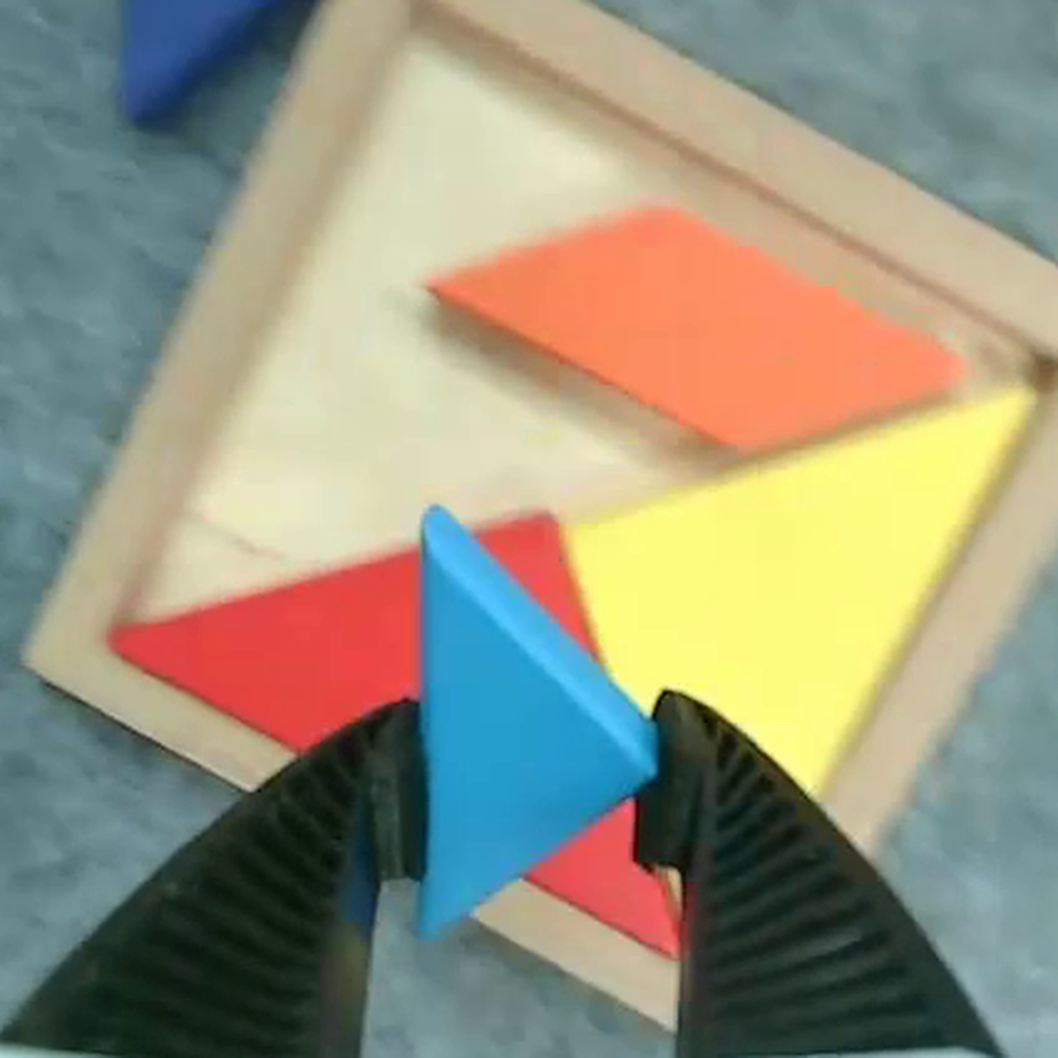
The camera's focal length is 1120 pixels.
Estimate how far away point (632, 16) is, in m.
0.16
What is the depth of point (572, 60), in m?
0.15
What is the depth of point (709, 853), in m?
0.10
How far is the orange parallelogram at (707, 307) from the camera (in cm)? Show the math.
Real span ≈ 2.5 cm
Edges: (656, 408), (740, 244)
Span in pixels = √((740 - 656)² + (408 - 244)²) = 184 px
Distance from the camera = focal length · real span / span in pixels = 1120 · 2.5 / 184 = 15.2 cm
